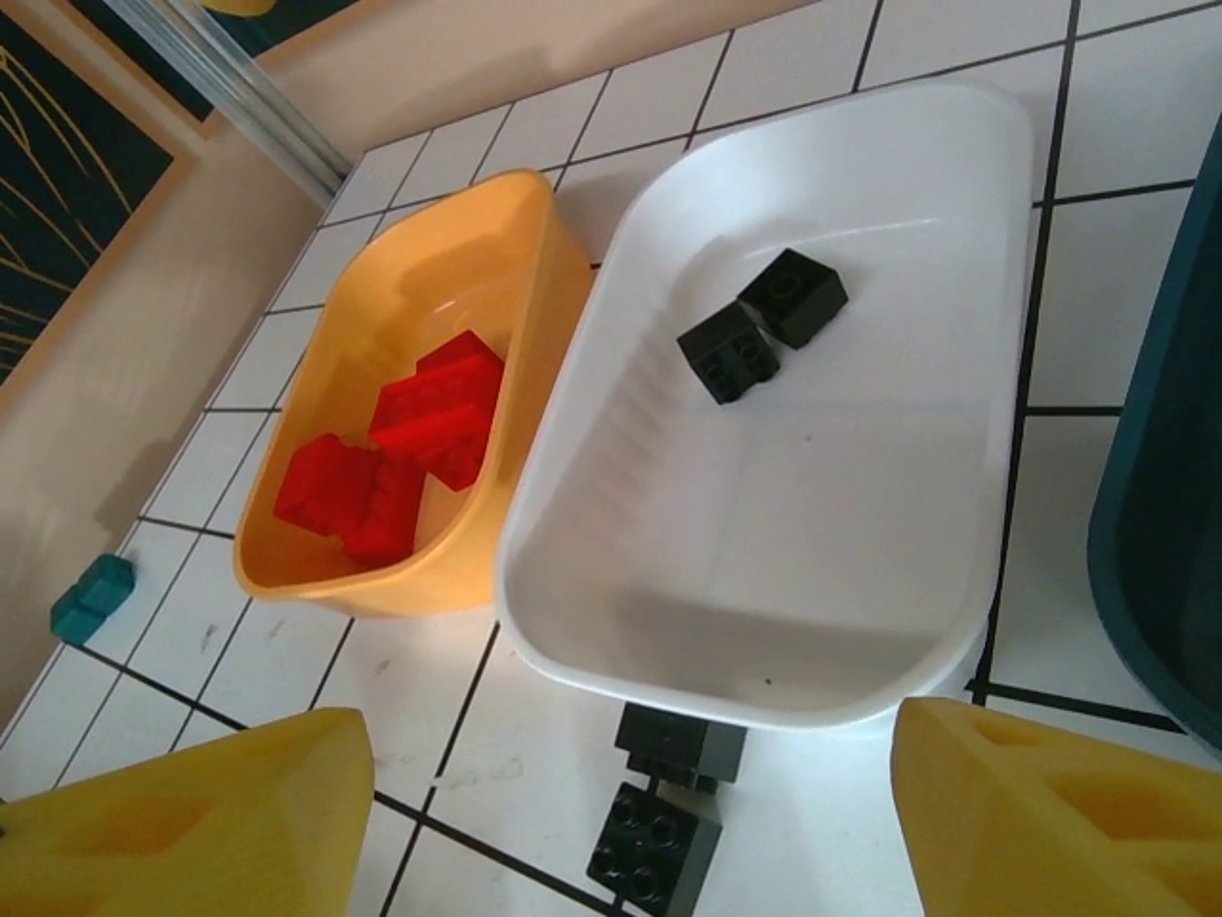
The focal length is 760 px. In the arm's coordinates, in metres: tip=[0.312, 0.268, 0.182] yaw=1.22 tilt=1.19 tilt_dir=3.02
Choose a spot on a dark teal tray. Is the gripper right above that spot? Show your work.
Dark teal tray: at (1156, 520)
Where the gripper would land: (929, 910)
Gap right in the image ≈ 0.087 m
Gap up in the image ≈ 0.081 m
Image right, in the arm's axes = (cos(yaw), sin(yaw)) = (cos(1.22), sin(1.22)) = (0.344, 0.939)
Image up, in the arm's axes = (-sin(yaw), cos(yaw)) = (-0.939, 0.344)
Move = gap right × image right + gap up × image up = 0.087 × (0.344, 0.939) + 0.081 × (-0.939, 0.344) = (-0.046, 0.110) m
Goal = tip + move = (0.312, 0.268) + (-0.046, 0.110) = (0.266, 0.378) m
Length of the move = √((-0.046)² + 0.110²) = 0.119 m
Lined up (within 0.02 m)? 0.119 ≥ 0.02, so no
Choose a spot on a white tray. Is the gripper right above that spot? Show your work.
White tray: at (774, 558)
Where the gripper would land: (929, 910)
Gap right in the image ≈ -0.026 m
Gap up in the image ≈ 0.118 m
Image right, in the arm's axes = (cos(yaw), sin(yaw)) = (cos(1.22), sin(1.22)) = (0.344, 0.939)
Image up, in the arm's axes = (-sin(yaw), cos(yaw)) = (-0.939, 0.344)
Move = gap right × image right + gap up × image up = -0.026 × (0.344, 0.939) + 0.118 × (-0.939, 0.344) = (-0.120, 0.016) m
Goal = tip + move = (0.312, 0.268) + (-0.120, 0.016) = (0.192, 0.284) m
Length of the move = √((-0.120)² + 0.016²) = 0.121 m
Lined up (within 0.02 m)? 0.121 ≥ 0.02, so no
